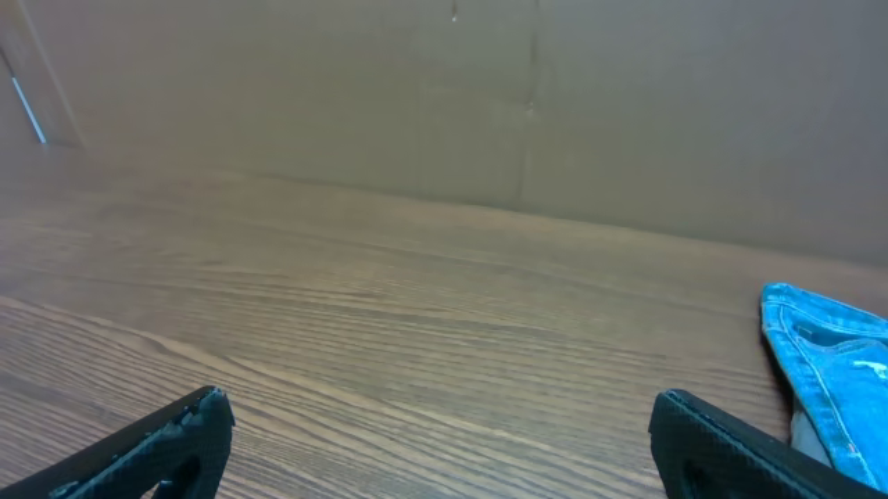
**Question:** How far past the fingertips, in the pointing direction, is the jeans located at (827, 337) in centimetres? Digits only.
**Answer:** 24.2

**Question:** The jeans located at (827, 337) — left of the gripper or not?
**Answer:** No.

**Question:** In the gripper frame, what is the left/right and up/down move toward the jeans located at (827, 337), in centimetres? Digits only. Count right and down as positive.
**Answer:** (32.6, 15.4)

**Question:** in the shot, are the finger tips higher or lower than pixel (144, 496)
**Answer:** Higher.

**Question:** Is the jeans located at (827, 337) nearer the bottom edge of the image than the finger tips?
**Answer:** No.

